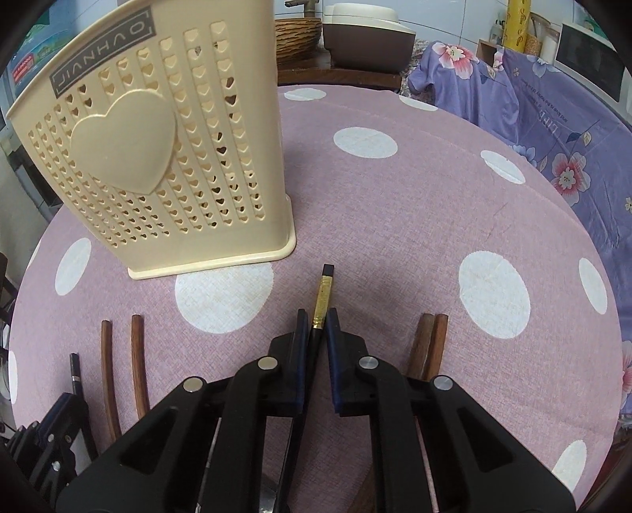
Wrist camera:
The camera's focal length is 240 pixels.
Camera-to-cream utensil holder at (158,150) range, in mm? Format: JSON
=> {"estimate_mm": 75}
I need to know which of the surface at (187,308) and the surface at (326,193) is farther from the camera. Format: JSON
=> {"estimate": "surface at (326,193)"}
What's the distance from my viewpoint to the surface at (378,134), in mm? Format: JSON
=> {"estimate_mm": 245}
If you measured straight from the cream utensil holder at (158,150) to the surface at (378,134) with a ruler, what would you get, in mm? Format: JSON
=> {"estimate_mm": 235}
What is the direct line distance between the surface at (326,193) and the surface at (343,340), in mm? Format: JSON
=> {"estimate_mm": 126}
depth of the surface at (514,185)
I need it in mm. Format: JSON
=> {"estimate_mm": 203}
How far would I have to move to get from the surface at (259,74) to the surface at (107,246) in a straight line, in mm? Format: JSON
=> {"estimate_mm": 139}
Estimate the distance between the camera and the surface at (343,340). I need it in mm. Format: JSON
=> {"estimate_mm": 92}
